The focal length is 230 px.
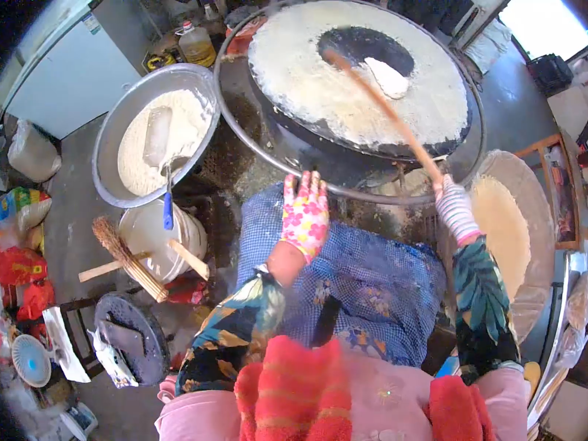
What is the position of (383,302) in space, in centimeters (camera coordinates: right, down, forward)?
(19.9, 18.2, 45.2)

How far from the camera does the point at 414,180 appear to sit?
0.949 m

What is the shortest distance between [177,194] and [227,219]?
0.779 feet

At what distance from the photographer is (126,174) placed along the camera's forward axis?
0.657 meters

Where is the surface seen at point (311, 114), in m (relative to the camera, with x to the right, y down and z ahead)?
(0.032, -0.213, 0.419)

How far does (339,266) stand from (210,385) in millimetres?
368

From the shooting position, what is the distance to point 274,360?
0.609ft

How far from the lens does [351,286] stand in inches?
18.80

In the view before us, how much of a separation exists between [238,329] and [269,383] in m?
0.151

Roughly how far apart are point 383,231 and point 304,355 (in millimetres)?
817

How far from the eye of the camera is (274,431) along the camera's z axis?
0.382ft

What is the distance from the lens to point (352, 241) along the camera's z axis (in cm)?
54.7

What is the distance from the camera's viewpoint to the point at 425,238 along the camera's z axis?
87.9cm

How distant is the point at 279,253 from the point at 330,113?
0.962 ft

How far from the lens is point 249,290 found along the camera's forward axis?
1.058ft

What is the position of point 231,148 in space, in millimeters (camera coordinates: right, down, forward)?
(-272, -315, 924)

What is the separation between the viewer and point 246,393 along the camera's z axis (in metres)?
0.159
